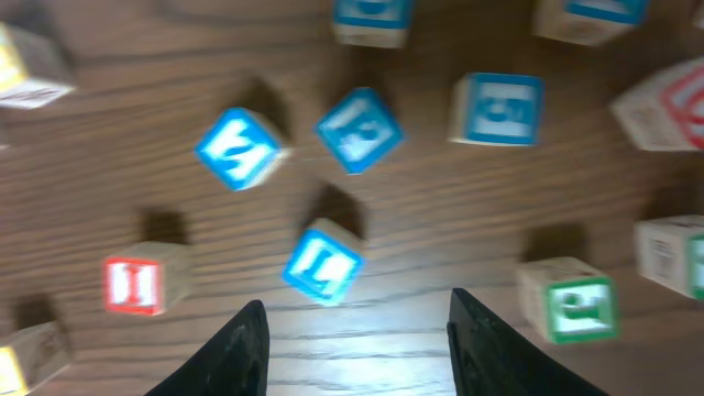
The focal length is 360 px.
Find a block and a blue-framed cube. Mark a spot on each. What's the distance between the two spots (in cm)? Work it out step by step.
Block: pixel (565, 289), depth ~ 16.5 cm
Blue-framed cube: pixel (497, 110), depth ~ 15.8 cm
Gap in the image plane ~ 8.9 cm
Depth gap = 16.5 - 15.8 = 0.7 cm
Straight-line distance = sqrt(gap in the image plane**2 + depth gap**2) = sqrt(8.9**2 + 0.7**2) = 8.9 cm
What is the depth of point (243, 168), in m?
0.171
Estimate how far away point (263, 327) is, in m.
0.094
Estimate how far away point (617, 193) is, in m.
0.186
